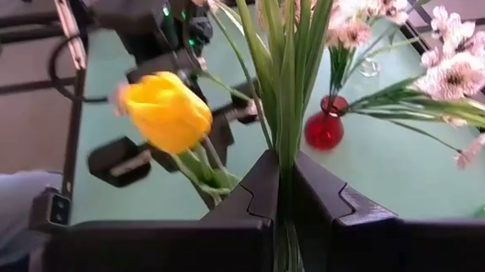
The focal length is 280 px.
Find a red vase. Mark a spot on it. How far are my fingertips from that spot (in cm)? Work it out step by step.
Where the fingertips would meet: pixel (289, 164), depth ≈ 10.9 cm
Red vase: pixel (324, 129), depth ≈ 46.2 cm
Ahead = object depth - fingertip depth = 46.2 - 10.9 = 35.3 cm
Right of the fingertips ≈ 9.4 cm
Down from the fingertips ≈ 0.1 cm
Distance = √(ahead² + right² + down²) = √(35.3² + 9.4² + 0.1²) = 36.5 cm
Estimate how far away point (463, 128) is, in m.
0.53
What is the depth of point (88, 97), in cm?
54.4
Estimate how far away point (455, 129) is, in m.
0.53
